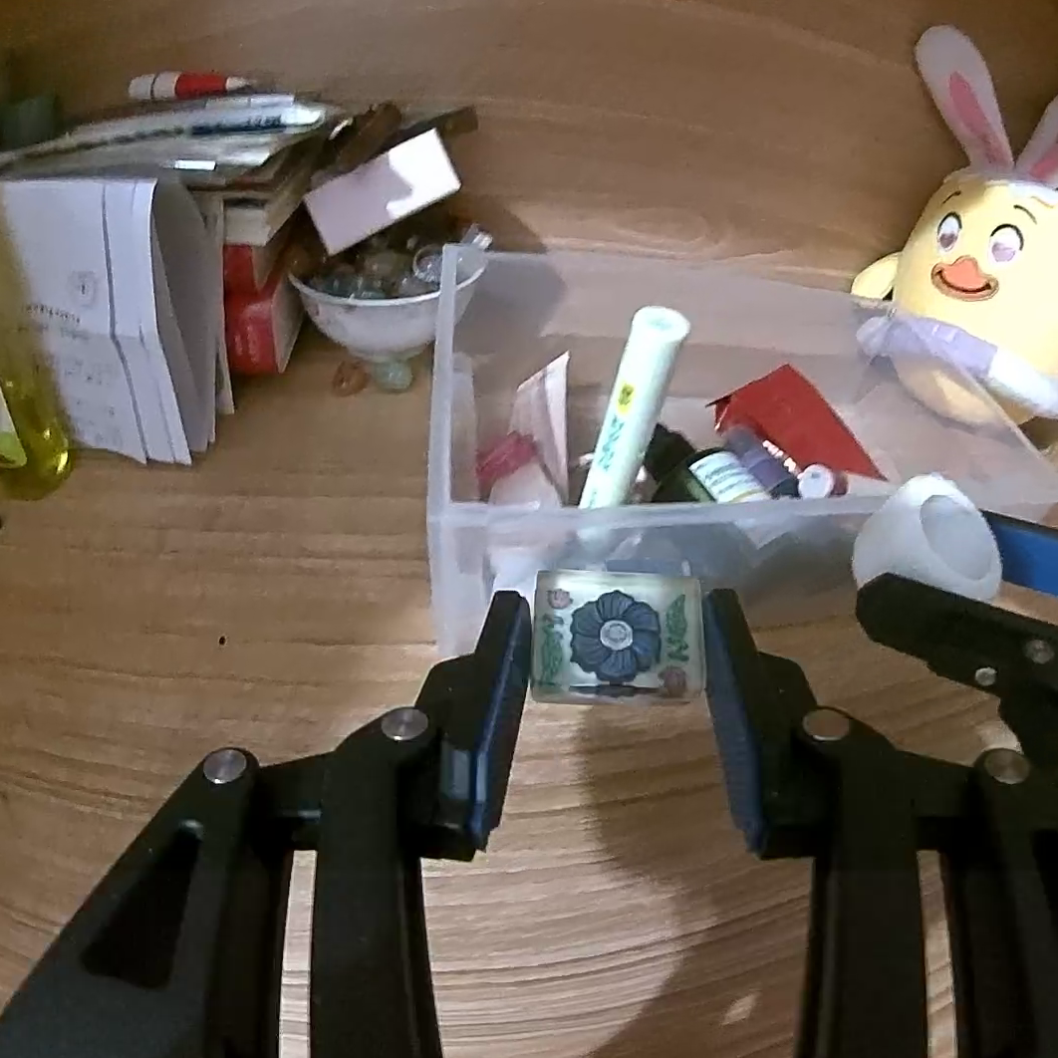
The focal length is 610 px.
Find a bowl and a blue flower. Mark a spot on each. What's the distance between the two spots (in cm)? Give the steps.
Bowl: at (382, 334), depth ≈ 27.7 cm
Blue flower: at (615, 645), depth ≈ 11.5 cm
Difference across the image ≈ 14.8 cm
Depth difference = 27.7 − 11.5 = 16.2 cm
Total distance = √(difference across the image² + depth difference²) = √(14.8² + 16.2²) = 21.9 cm
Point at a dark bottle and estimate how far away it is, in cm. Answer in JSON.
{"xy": [686, 473], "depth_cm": 22.8}
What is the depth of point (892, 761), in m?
0.069
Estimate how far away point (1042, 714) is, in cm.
8.8
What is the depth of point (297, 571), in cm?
20.8
